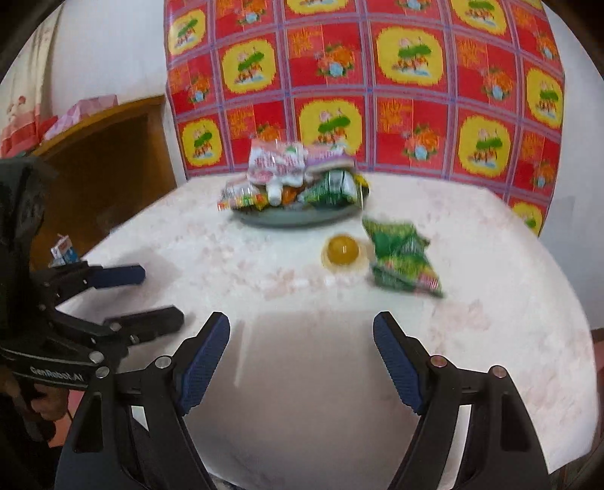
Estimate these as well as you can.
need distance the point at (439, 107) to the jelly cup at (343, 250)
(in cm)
33.4 centimetres.
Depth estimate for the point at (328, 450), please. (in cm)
7.7 centimetres.
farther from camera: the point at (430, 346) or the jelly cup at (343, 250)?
The jelly cup at (343, 250).
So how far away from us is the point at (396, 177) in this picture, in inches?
14.2 inches.
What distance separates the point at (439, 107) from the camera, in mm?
285 millimetres.
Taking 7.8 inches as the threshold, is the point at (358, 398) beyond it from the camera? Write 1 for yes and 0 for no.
0
